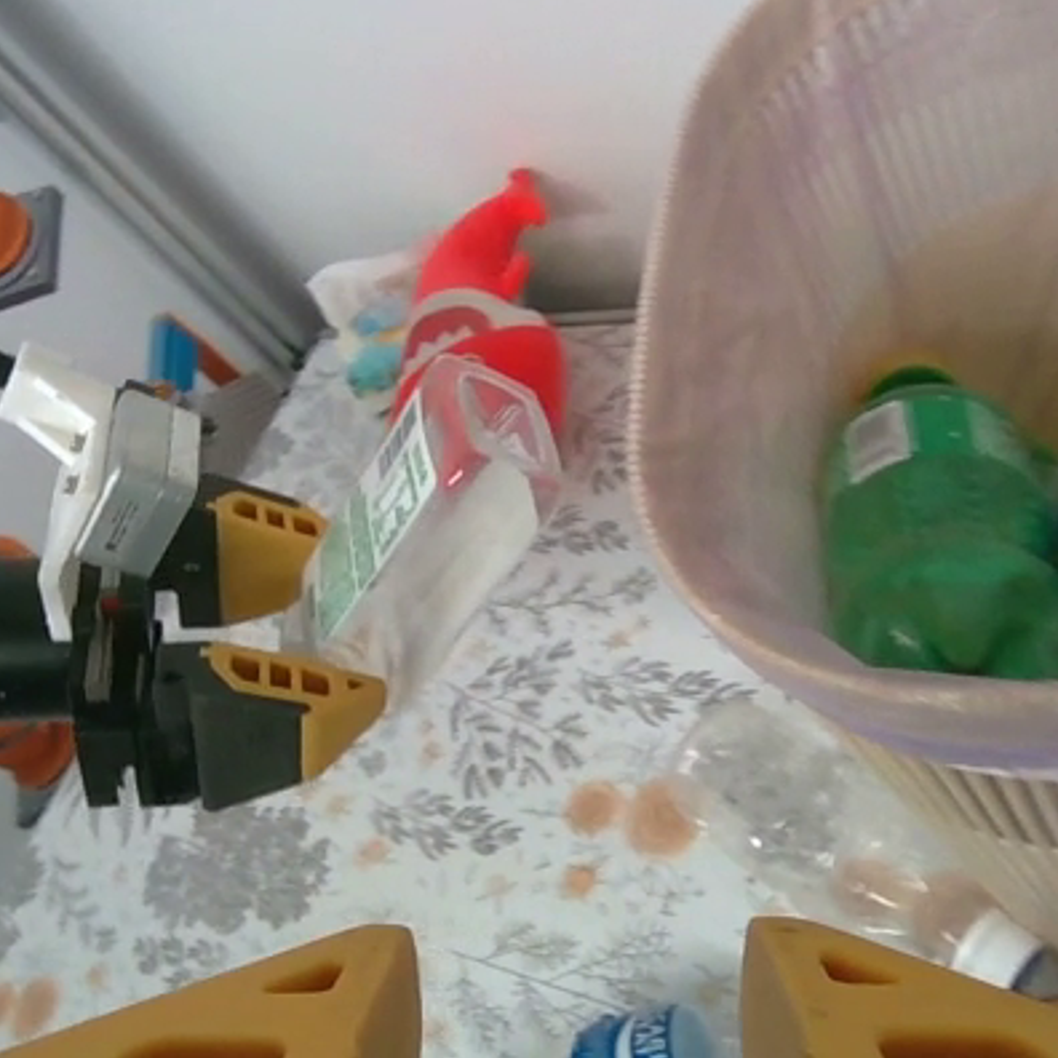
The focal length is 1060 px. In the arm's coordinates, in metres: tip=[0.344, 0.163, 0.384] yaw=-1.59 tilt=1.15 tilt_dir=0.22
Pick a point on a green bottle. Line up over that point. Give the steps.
Green bottle: at (933, 527)
Going straight down, the gripper lands: below the image
Gap right in the image ≈ 0.028 m
Gap up in the image ≈ 0.140 m
Image right, in the arm's axes = (cos(yaw), sin(yaw)) = (cos(-1.59), sin(-1.59)) = (-0.019, -1.000)
Image up, in the arm's axes = (-sin(yaw), cos(yaw)) = (1.000, -0.019)
Move = gap right * image right + gap up * image up = 0.028 * (-0.019, -1.000) + 0.140 * (1.000, -0.019) = (0.139, -0.031) m
Target = tip + move = (0.344, 0.163) + (0.139, -0.031) = (0.483, 0.132) m
Length of the move = sqrt(0.139^2 + (-0.031)^2) = 0.142 m
Lined up already (within 0.02 m)? 0.142 >= 0.02, so no
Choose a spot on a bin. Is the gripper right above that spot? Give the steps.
Bin: at (706, 487)
Going straight down, the gripper lands: below the image
Gap right in the image ≈ -0.015 m
Gap up in the image ≈ 0.137 m
Image right, in the arm's axes = (cos(yaw), sin(yaw)) = (cos(-1.59), sin(-1.59)) = (-0.019, -1.000)
Image up, in the arm's axes = (-sin(yaw), cos(yaw)) = (1.000, -0.019)
Move = gap right * image right + gap up * image up = -0.015 * (-0.019, -1.000) + 0.137 * (1.000, -0.019) = (0.137, 0.012) m
Target = tip + move = (0.344, 0.163) + (0.137, 0.012) = (0.481, 0.175) m
Length of the move = sqrt(0.137^2 + 0.012^2) = 0.138 m
Lined up (within 0.02 m)? 0.138 >= 0.02, so no
